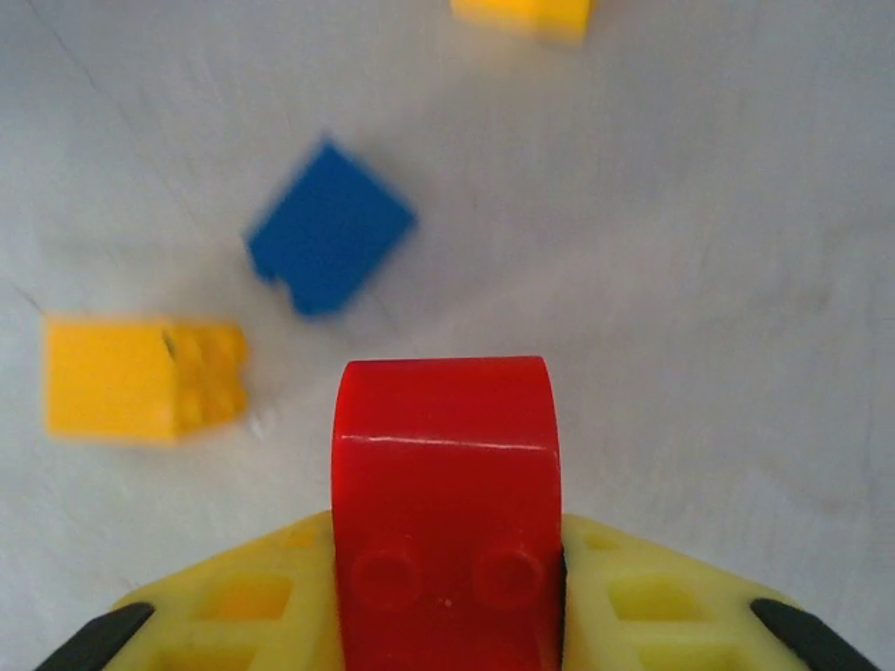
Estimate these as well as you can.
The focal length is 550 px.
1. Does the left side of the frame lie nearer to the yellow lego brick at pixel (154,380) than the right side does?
yes
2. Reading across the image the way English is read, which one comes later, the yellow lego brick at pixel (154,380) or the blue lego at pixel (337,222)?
the blue lego
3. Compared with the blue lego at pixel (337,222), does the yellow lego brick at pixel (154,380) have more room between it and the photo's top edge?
yes
